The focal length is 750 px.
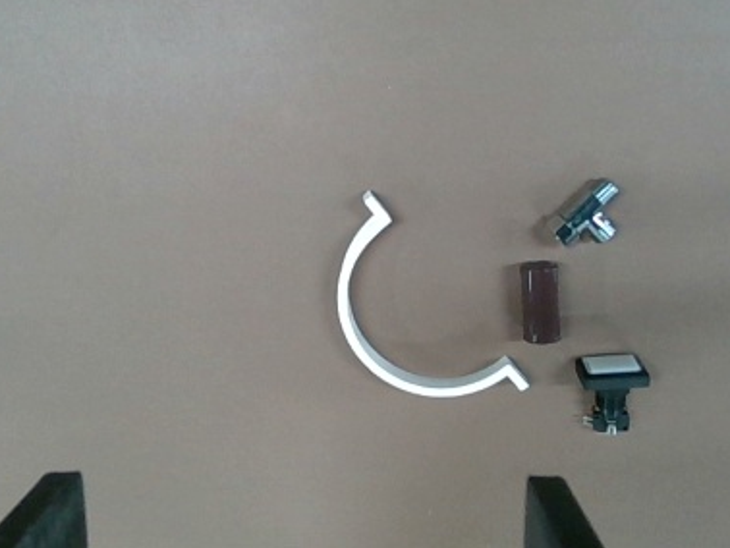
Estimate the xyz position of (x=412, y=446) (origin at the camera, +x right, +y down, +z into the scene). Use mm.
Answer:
(40, 146, 645)

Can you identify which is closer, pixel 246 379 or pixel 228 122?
pixel 228 122

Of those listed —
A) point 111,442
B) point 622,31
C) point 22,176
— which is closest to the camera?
point 622,31

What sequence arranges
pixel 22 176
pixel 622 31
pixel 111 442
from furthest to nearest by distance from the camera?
pixel 111 442 > pixel 22 176 > pixel 622 31

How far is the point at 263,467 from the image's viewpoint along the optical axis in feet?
2.153

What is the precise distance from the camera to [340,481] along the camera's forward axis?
65.5 centimetres

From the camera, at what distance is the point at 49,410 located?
65.4cm

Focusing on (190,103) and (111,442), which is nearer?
(190,103)

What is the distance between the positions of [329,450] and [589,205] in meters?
0.297

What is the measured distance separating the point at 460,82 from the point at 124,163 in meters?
0.277

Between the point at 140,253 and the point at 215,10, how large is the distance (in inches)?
8.13

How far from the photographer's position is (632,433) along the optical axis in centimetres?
63.2

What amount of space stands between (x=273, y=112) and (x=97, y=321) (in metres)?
0.233

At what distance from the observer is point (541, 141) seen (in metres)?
0.581

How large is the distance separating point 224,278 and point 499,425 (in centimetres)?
26.0

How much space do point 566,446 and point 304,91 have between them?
1.198ft

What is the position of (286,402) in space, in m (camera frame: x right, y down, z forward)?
(-0.067, 0.109, 0.641)

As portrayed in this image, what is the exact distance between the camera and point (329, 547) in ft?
2.200

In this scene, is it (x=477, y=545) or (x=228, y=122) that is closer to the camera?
(x=228, y=122)

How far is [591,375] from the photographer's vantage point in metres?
0.592

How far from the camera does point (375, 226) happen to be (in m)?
0.581

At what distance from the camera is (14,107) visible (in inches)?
23.43

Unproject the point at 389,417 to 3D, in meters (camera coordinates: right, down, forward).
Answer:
(0.020, 0.121, 0.640)
